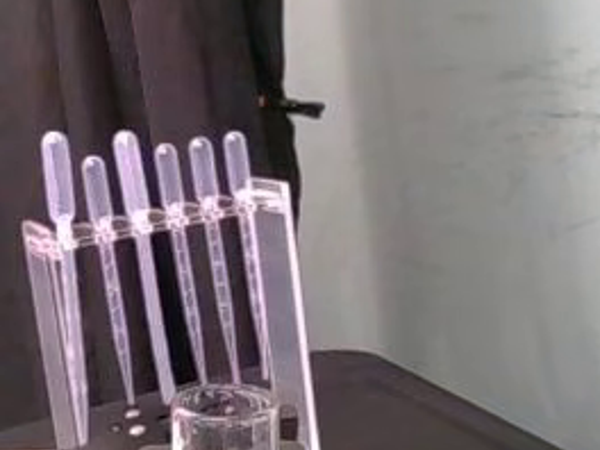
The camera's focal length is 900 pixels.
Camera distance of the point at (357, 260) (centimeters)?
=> approx. 140.9cm
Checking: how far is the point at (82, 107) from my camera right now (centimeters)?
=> approx. 102.3cm
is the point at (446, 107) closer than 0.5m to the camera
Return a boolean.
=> false
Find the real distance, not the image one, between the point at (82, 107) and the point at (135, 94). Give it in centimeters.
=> approx. 7.4cm
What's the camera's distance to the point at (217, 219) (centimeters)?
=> approx. 55.4cm
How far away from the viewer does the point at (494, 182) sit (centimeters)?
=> approx. 107.0cm
